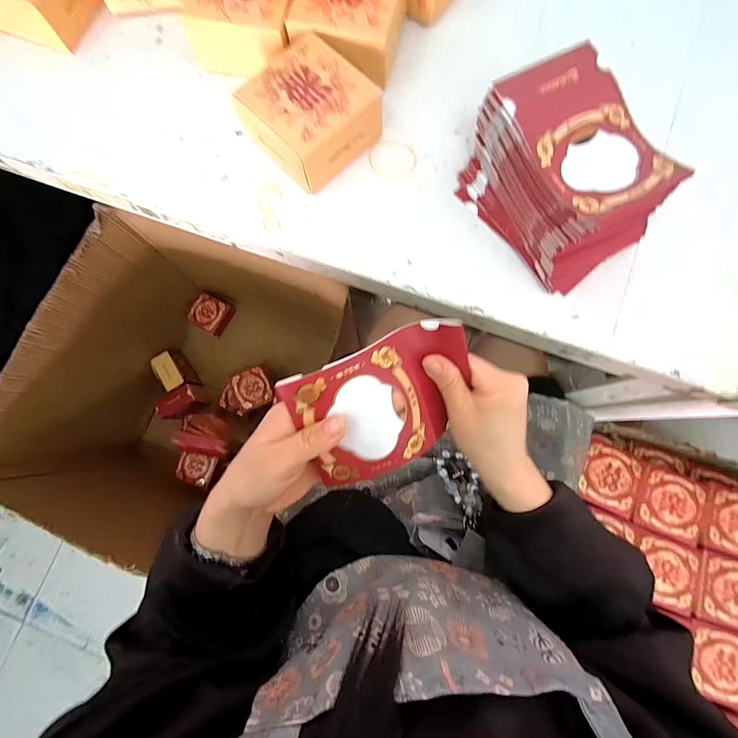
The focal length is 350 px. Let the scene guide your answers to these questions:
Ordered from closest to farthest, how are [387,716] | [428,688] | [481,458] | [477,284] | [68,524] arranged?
[387,716]
[428,688]
[481,458]
[477,284]
[68,524]

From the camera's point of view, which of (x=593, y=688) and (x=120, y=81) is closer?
(x=593, y=688)

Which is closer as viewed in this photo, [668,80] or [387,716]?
[387,716]

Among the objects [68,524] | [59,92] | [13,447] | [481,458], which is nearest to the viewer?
[481,458]

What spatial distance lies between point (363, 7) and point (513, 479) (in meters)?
0.452

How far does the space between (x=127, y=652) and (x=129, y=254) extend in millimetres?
777

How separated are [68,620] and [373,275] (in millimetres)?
1369

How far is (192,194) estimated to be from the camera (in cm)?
36.9

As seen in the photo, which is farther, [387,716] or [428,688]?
[428,688]

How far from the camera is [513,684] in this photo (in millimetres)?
224

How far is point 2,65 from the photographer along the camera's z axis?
1.321 feet

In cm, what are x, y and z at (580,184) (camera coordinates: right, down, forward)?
(17.4, -15.1, 29.1)

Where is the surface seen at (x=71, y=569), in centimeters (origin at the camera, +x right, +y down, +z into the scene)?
(-85.7, 57.7, 102.2)

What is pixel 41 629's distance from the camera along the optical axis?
3.312 feet

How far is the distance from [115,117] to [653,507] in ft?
3.023

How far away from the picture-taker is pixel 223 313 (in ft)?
3.510

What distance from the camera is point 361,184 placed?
1.204ft

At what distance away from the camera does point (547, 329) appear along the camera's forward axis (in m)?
0.336

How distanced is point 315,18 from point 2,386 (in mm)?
755

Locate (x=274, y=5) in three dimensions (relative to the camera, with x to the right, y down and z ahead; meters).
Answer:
(-0.092, -0.352, 0.343)

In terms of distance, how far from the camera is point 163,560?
29.0 centimetres

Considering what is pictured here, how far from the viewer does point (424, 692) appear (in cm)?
21.1

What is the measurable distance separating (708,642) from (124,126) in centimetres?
106.1
